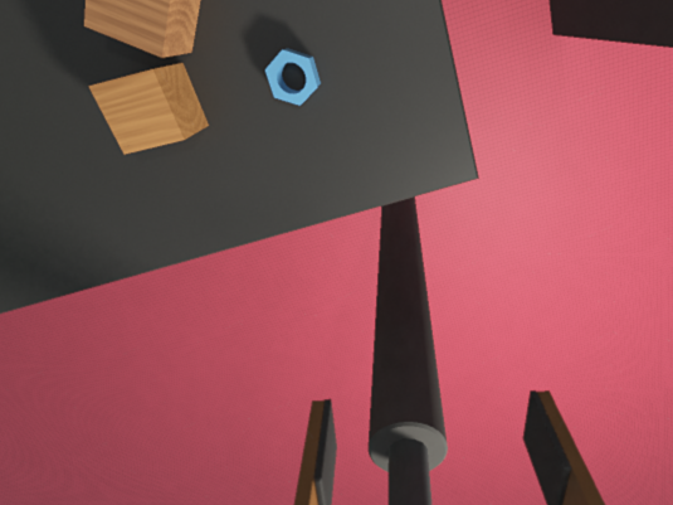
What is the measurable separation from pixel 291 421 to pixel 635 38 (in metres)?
1.540

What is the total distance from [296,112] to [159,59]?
0.102 meters

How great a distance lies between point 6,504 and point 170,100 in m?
2.504

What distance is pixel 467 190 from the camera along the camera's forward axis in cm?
115.6

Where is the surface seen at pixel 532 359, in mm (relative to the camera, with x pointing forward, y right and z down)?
(1400, 669, 361)

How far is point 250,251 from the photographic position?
132.5 cm

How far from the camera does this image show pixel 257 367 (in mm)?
1541

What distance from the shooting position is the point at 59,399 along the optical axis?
67.52 inches

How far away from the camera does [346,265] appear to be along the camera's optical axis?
130.9cm

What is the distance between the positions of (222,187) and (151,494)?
2028mm

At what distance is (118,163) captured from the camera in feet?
1.237

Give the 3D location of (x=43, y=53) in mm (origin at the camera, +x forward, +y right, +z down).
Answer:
(344, -207, -143)

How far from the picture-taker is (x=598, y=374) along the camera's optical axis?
4.593 ft

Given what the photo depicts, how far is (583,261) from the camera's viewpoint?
3.971 ft
